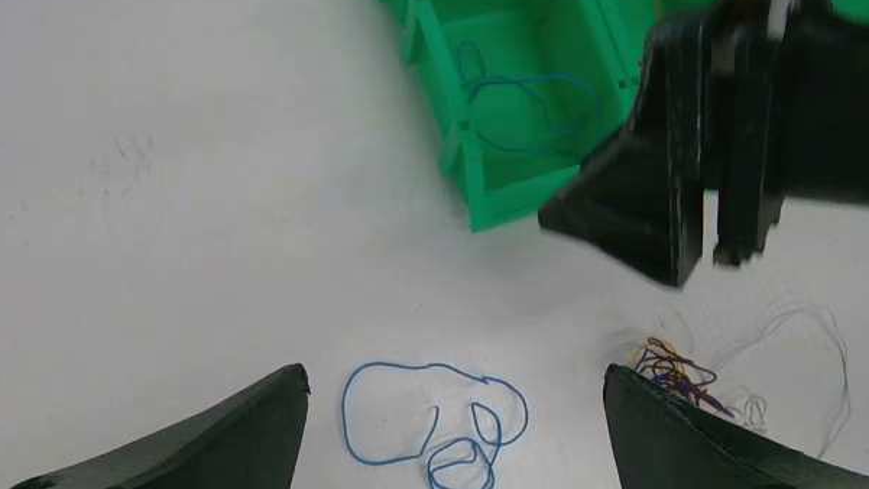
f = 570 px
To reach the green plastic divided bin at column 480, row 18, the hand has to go right.
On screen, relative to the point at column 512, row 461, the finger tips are higher.
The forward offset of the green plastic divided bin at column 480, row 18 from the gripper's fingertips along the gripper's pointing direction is 37.8 cm.
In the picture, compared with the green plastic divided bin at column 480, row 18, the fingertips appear lower.
